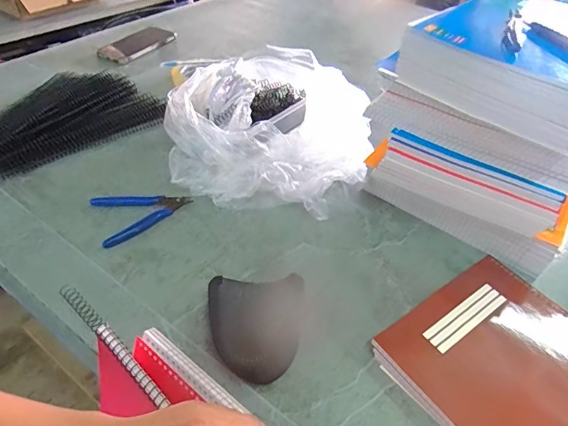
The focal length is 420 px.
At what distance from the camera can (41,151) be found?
64.5 cm

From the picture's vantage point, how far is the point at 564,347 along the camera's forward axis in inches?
16.22

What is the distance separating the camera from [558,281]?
50.0 cm

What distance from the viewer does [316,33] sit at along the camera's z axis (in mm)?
1105

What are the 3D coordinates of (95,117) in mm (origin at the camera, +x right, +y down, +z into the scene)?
(-313, -159, 700)

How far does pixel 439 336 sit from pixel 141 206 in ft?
1.306

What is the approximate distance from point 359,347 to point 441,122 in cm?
27.7

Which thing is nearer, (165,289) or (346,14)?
(165,289)

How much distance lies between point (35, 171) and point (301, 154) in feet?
1.295

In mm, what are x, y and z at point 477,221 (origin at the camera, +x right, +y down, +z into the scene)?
(238, 10, 508)

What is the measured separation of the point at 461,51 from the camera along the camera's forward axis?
0.445 meters

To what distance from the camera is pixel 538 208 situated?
456 millimetres

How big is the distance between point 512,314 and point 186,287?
35.6cm

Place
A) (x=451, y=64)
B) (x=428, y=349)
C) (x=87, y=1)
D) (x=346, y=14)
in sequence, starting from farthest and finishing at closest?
(x=87, y=1)
(x=346, y=14)
(x=451, y=64)
(x=428, y=349)

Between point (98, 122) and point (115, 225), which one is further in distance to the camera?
point (98, 122)

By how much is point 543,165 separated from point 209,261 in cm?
38.7

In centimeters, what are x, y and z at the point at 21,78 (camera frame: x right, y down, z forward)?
(-50.3, -25.7, 81.1)

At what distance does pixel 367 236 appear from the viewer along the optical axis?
54.0 cm

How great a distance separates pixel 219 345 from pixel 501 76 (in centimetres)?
39.7

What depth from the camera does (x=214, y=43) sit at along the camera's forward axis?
39.78 inches

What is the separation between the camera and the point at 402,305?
0.465m

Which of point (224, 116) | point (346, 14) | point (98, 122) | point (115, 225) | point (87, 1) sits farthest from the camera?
point (87, 1)

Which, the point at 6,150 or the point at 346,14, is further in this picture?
the point at 346,14
